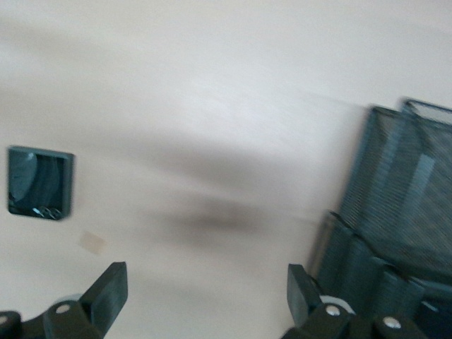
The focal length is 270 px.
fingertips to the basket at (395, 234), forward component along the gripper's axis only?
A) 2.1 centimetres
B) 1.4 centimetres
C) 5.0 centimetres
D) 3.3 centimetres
C) 5.0 centimetres
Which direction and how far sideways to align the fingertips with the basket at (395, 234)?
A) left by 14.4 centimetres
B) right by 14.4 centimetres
B) right by 14.4 centimetres
